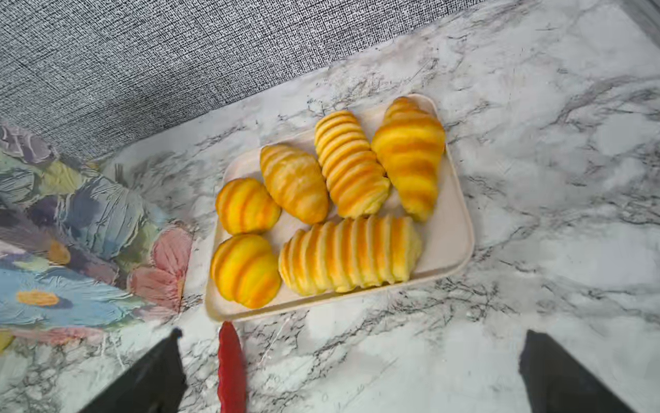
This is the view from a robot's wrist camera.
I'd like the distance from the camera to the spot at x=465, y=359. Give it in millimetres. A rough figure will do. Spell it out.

two hundred ninety-nine millimetres

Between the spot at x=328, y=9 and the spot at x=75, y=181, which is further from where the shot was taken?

the spot at x=328, y=9

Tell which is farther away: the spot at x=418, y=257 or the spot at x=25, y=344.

the spot at x=25, y=344

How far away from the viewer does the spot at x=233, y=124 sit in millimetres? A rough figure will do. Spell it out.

five hundred eighty-four millimetres

